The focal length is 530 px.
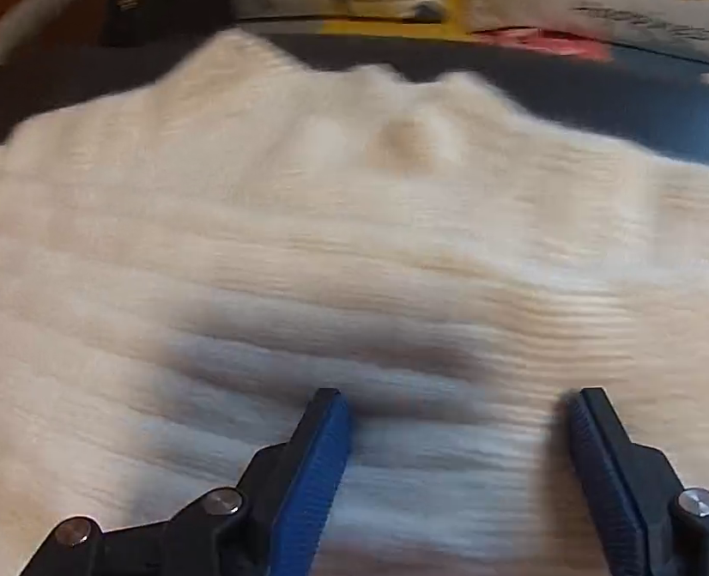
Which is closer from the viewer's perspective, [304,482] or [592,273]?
[304,482]

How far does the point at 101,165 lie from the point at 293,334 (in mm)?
131

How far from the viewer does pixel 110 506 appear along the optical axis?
0.422ft

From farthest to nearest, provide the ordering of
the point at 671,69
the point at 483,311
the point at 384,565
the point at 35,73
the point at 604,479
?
the point at 671,69 > the point at 35,73 > the point at 483,311 > the point at 384,565 > the point at 604,479

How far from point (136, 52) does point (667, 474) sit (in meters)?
0.392

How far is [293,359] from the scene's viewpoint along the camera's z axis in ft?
0.475

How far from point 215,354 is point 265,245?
0.129ft

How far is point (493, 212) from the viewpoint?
0.525 feet

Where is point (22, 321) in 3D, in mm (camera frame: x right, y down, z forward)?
(-128, 14, 173)

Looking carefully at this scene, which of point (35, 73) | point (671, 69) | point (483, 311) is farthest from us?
point (671, 69)

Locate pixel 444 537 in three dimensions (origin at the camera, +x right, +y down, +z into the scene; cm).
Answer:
(1.8, 5.7, 10.9)

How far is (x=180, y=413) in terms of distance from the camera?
143 mm

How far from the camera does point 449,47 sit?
10.19 inches

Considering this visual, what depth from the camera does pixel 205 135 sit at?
0.686 ft

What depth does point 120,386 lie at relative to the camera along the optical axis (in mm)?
151

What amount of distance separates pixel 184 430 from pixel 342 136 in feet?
0.396

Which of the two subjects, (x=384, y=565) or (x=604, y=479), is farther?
(x=384, y=565)

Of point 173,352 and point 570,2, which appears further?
point 570,2

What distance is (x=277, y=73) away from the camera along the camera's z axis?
230mm

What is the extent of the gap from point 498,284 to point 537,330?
0.018m

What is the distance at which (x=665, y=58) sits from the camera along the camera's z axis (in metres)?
0.494

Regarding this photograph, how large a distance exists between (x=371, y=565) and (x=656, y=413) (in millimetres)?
77

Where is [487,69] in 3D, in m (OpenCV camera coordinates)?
(0.063, -0.108, 0.240)
